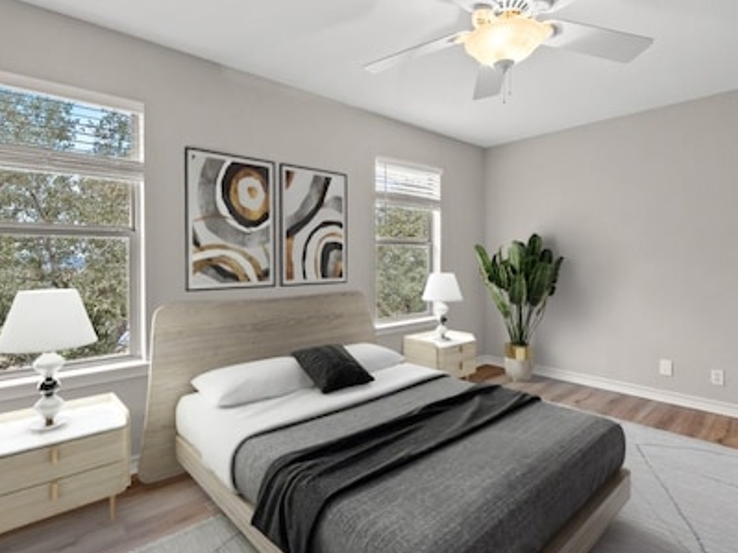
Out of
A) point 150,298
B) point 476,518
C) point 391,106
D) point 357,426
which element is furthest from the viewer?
point 391,106

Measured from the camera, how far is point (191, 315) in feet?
9.00

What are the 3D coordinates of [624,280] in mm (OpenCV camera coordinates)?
(2455, 24, 4280)

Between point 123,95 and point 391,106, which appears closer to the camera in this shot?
point 123,95

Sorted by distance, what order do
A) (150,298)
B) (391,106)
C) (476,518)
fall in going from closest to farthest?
(476,518) → (150,298) → (391,106)

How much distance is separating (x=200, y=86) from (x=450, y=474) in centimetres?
278

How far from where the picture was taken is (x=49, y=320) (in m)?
1.91

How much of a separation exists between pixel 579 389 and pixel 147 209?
13.8 feet

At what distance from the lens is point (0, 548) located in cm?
199

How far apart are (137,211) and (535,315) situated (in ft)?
13.4

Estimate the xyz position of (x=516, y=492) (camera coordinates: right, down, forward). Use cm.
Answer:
(54, 79, 164)

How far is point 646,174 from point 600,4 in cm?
229

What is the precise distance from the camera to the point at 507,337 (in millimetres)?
5139

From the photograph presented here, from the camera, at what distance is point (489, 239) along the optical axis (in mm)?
5294

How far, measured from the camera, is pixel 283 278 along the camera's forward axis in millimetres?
3315

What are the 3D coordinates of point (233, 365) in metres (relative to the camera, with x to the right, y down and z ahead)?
(-0.91, 0.58, 2.86)

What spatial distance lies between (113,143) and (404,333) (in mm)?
2938

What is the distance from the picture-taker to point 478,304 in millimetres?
5258

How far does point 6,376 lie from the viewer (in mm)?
2255

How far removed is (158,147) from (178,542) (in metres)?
2.22

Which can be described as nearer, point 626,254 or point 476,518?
point 476,518

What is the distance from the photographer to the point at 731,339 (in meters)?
3.73
